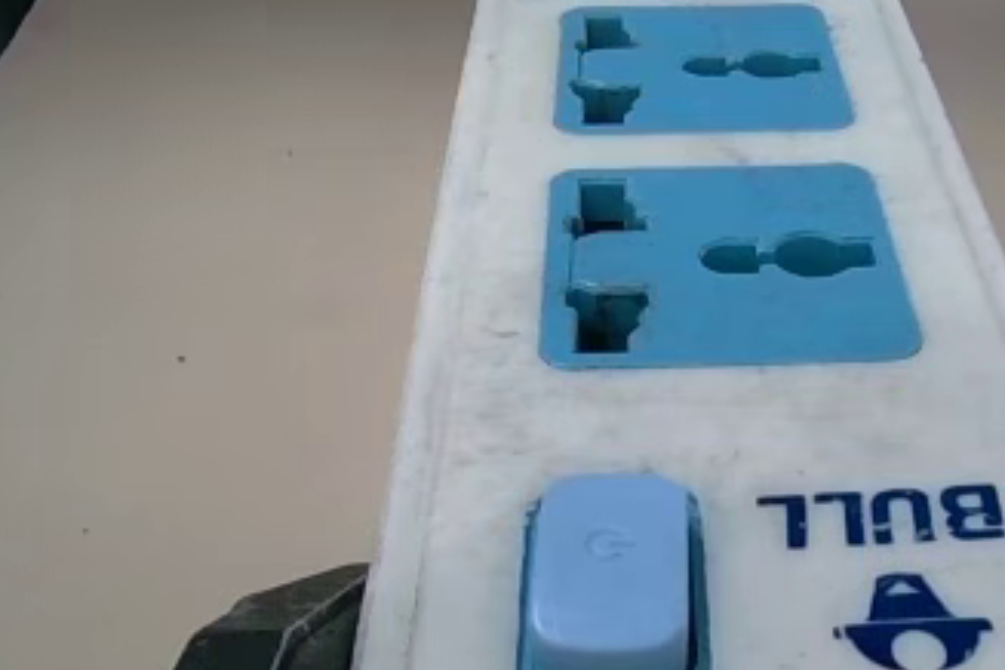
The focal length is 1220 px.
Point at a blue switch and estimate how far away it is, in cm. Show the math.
Location: (610, 554)
Edges: (527, 587), (689, 587)
Span in pixels = 689 − 527 = 162 px
True span ≈ 1.0 cm
Depth = focal length × true span / span in pixels = 1220 × 1.0 / 162 = 7.5 cm
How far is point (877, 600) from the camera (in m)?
0.079
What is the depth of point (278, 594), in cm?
8.5
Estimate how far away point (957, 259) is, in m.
0.109
